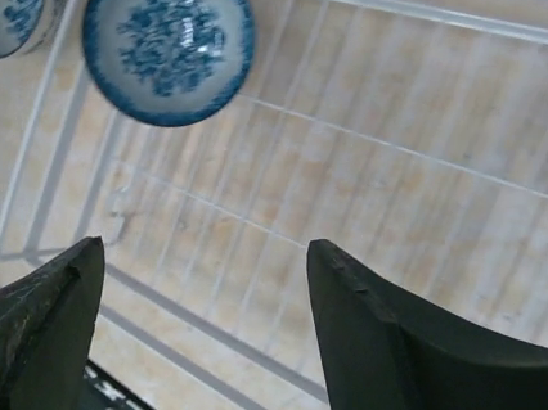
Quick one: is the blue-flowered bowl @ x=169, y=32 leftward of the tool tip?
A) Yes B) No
A
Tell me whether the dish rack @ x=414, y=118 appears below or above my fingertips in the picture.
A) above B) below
A
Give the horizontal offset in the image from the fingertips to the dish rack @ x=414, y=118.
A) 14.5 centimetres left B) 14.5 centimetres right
B
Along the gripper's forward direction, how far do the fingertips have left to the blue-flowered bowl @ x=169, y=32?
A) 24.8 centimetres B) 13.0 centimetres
A
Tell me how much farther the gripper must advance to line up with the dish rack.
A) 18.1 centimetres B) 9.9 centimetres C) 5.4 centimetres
A
